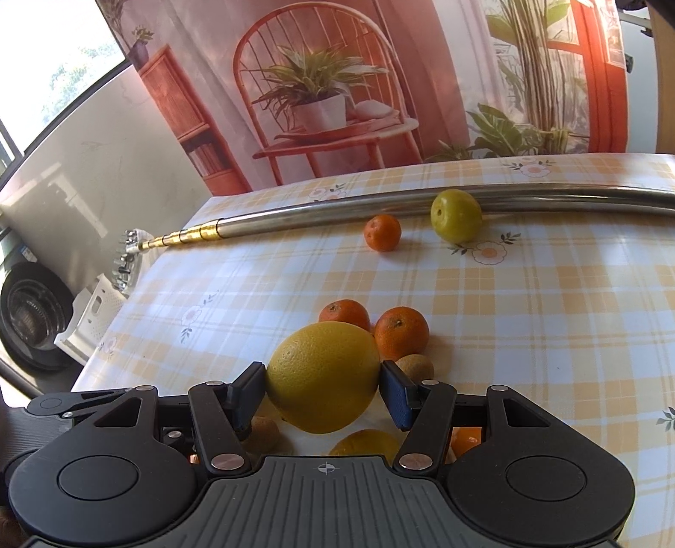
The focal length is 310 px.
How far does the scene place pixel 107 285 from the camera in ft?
3.44

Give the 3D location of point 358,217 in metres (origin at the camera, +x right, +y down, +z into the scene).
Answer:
(0.022, -0.062, 0.346)

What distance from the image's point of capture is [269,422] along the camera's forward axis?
7.86 inches

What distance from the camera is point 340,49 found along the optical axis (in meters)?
0.56

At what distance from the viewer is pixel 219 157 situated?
0.89 meters

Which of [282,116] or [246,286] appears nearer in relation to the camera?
[246,286]

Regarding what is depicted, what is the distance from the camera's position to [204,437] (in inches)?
2.37

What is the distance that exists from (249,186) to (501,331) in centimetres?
89.7

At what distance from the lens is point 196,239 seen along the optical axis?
467mm

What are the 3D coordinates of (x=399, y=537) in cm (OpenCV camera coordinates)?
(1.0, 4.0, 3.6)

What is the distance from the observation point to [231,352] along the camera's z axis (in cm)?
27.9

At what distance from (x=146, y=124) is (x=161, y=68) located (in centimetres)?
37.6

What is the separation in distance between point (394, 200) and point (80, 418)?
328 mm

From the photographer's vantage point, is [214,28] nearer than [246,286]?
No

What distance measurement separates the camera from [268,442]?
189 millimetres

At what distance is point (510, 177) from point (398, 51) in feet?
1.33
